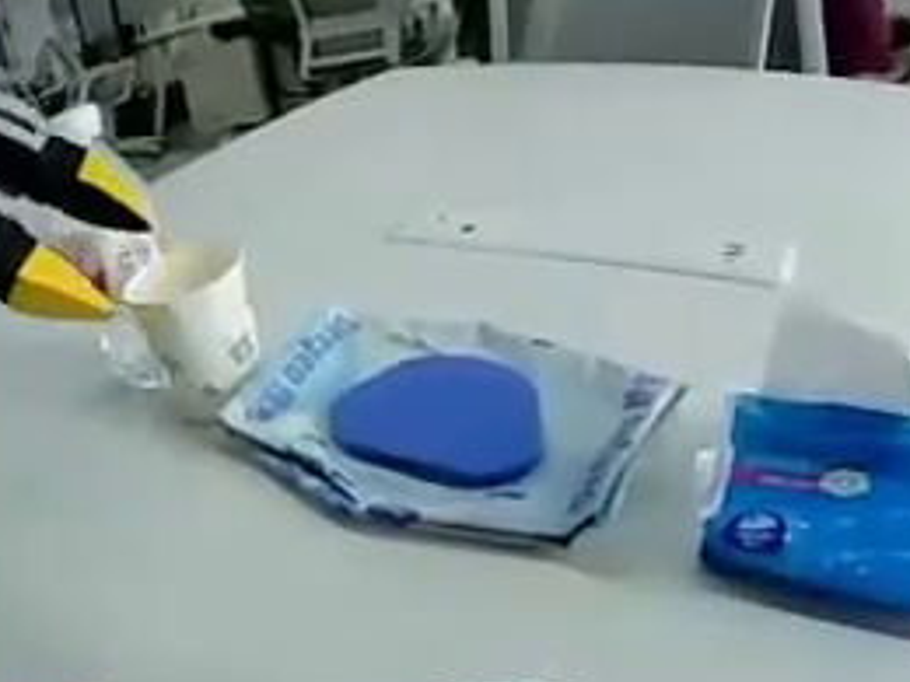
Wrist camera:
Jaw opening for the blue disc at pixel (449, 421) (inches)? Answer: It's about 4.1 inches across.
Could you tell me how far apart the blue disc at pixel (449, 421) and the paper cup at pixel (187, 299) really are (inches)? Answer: Approximately 5.8 inches.
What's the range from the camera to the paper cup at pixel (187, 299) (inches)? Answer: It's 13.6 inches away.
